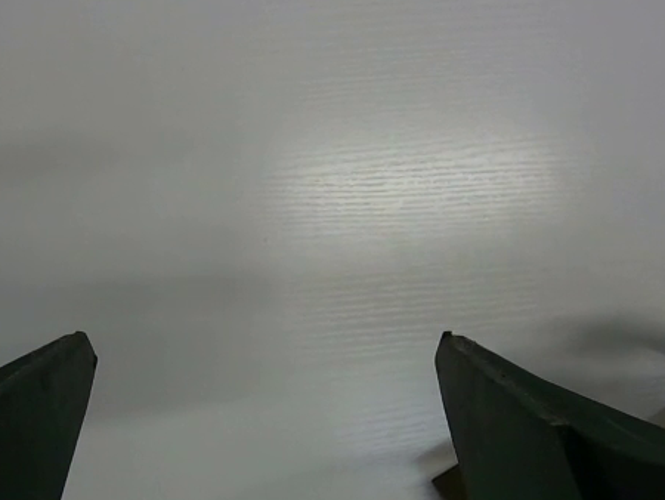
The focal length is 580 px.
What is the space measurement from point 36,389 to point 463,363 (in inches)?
3.53

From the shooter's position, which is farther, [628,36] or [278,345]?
[628,36]

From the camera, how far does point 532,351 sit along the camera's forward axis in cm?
33.5

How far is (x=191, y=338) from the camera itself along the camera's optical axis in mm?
292

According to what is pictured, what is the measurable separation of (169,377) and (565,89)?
0.853ft

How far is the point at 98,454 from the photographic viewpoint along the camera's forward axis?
28.7 cm

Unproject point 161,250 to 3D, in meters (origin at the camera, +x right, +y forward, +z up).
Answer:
(-0.086, 0.285, 0.000)

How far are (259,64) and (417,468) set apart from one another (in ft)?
0.768

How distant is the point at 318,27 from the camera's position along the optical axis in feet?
0.956

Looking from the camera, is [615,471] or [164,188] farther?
[164,188]

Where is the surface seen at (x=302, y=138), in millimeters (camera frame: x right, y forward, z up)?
(-16, 295, 56)

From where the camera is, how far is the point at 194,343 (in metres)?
0.293

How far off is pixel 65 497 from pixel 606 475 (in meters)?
0.292

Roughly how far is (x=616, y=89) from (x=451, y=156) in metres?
0.101

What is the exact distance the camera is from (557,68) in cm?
32.1

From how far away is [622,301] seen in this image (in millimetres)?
344

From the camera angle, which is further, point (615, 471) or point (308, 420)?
point (308, 420)

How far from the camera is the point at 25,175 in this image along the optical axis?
0.879 feet

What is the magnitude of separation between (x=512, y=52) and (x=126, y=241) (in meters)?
0.222

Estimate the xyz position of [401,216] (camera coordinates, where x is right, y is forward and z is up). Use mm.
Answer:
(36, 310, 17)

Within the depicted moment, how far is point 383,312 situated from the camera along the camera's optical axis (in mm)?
313

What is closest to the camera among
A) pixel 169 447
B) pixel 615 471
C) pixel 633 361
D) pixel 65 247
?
pixel 615 471

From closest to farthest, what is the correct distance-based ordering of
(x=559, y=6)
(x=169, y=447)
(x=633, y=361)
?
(x=169, y=447)
(x=559, y=6)
(x=633, y=361)
